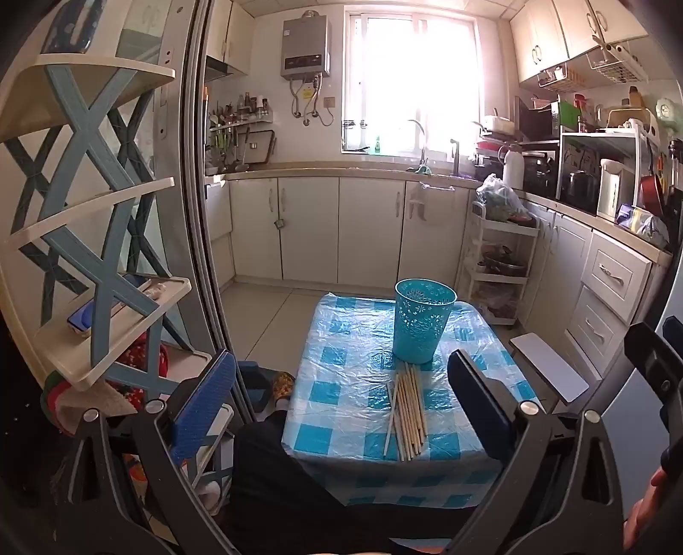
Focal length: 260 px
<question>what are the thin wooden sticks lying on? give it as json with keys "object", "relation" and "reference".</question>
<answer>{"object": "thin wooden sticks", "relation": "on", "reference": "table with a checked cover"}</answer>
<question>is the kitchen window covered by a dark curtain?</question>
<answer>no, bright daylight is coming straight through it.</answer>
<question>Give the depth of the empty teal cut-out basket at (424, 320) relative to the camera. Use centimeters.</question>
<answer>~50 cm</answer>
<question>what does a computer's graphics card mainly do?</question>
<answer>it handles the work of drawing images and video for the screen.</answer>
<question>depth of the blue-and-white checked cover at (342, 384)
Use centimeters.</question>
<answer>~50 cm</answer>
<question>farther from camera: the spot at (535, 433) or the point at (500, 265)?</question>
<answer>the point at (500, 265)</answer>
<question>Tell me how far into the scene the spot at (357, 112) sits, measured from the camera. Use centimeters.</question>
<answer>~172 cm</answer>
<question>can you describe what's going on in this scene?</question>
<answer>it's a bright kitchen with pale cabinets, a big window over the counter and lots of appliances and cookware along the right side. in front there's a low table with a checked cover, holding a container and some thin sticks. two dark gripper arms reach in from the bottom, and a shelf unit with crossed supports stands on the left.</answer>
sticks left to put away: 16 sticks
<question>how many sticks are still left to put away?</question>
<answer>there are 16 sticks left to put away.</answer>
